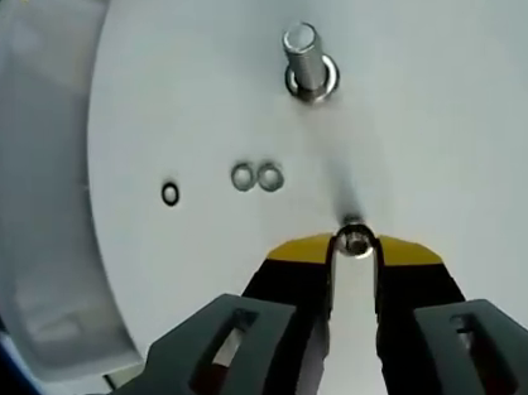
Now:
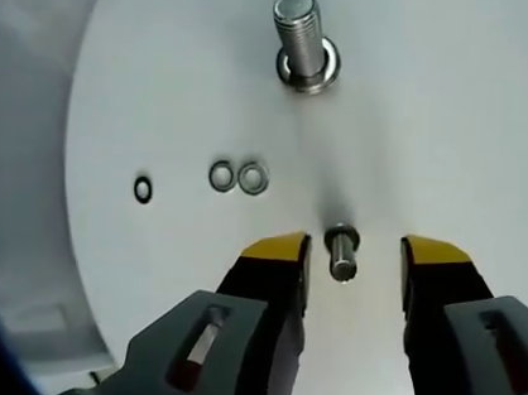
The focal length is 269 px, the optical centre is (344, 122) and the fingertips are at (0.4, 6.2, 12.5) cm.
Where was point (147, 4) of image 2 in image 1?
[156, 24]
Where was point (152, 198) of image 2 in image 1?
[179, 201]
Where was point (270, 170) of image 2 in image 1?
[285, 170]
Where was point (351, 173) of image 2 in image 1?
[356, 171]
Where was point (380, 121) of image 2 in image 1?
[378, 124]
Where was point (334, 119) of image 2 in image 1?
[338, 124]
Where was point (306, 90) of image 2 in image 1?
[311, 100]
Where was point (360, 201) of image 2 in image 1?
[366, 195]
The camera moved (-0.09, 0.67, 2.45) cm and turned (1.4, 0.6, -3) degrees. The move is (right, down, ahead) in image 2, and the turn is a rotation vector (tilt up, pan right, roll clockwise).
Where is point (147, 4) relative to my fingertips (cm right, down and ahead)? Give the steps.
In image 1: (156, 24)
Lens distortion: too large to triangulate
Depth by eye: about 17.9 cm
Right of the camera: about -18.1 cm
Down from the camera: about -10.8 cm
Offset = (right, down, depth) - fingertips = (-18.1, -10.8, 17.9) - (0.4, 6.2, 12.5) = (-18.5, -17.0, 5.4) cm
Would closing now pinch that exact spot? no
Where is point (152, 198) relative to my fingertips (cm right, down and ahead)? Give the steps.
In image 1: (179, 201)
Lens distortion: too large to triangulate
Depth by eye: about 13.8 cm
Right of the camera: about -12.6 cm
Down from the camera: about 5.0 cm
Offset = (right, down, depth) - fingertips = (-12.6, 5.0, 13.8) - (0.4, 6.2, 12.5) = (-13.0, -1.2, 1.3) cm
Would closing now pinch that exact spot? no
